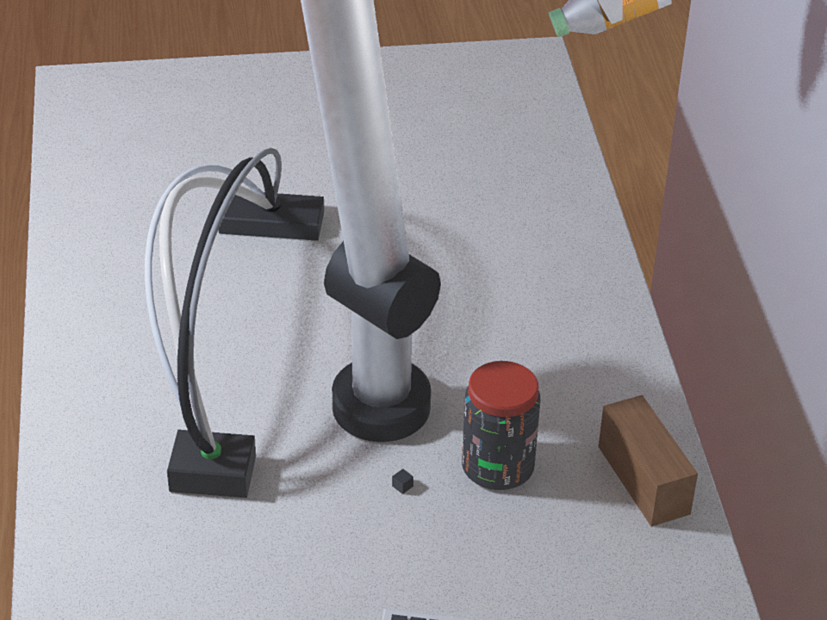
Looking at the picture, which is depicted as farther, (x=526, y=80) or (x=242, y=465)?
(x=526, y=80)

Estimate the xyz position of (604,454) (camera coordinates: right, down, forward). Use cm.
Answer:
(21.2, 16.0, 202.0)

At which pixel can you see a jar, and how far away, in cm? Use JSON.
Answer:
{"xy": [500, 425], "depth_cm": 190.7}

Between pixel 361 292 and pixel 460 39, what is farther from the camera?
pixel 460 39

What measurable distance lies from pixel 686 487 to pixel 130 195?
0.850m

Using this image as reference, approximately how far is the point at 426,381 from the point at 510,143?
20.21 inches

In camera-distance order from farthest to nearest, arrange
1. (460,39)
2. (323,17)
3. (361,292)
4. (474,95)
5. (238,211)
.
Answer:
(460,39) > (474,95) > (238,211) > (361,292) > (323,17)

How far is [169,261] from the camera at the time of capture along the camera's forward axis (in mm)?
1938

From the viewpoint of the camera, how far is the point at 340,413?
6.655 feet

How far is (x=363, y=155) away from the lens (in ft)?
5.766

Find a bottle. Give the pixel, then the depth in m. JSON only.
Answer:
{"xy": [596, 15], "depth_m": 2.000}

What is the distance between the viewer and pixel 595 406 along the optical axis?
6.822 ft

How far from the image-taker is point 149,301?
196.1cm

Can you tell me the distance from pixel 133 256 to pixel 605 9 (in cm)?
67.6

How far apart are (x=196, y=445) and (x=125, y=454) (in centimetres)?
11.4

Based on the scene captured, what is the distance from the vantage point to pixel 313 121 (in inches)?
97.61

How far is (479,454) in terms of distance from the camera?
6.386 ft

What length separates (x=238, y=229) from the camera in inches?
90.06

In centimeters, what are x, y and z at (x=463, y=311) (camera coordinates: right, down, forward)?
(6.0, 0.2, 219.7)
